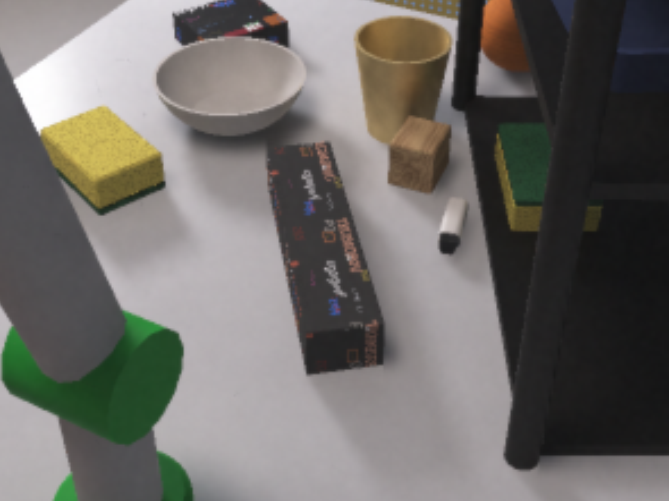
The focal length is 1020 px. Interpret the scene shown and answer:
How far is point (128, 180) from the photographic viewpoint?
757 mm

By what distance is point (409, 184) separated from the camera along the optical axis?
78.1 centimetres

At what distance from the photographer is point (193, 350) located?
658mm

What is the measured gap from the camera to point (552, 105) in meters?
0.516

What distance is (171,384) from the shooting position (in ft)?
1.562

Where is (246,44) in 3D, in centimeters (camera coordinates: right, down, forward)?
(-7.7, -17.9, 88.1)

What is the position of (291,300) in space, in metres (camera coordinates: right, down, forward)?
(-0.029, 0.033, 0.689)

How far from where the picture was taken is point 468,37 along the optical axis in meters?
0.822

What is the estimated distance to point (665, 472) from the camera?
0.584m

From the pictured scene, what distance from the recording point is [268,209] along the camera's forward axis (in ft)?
2.513

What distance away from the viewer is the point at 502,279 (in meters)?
0.692
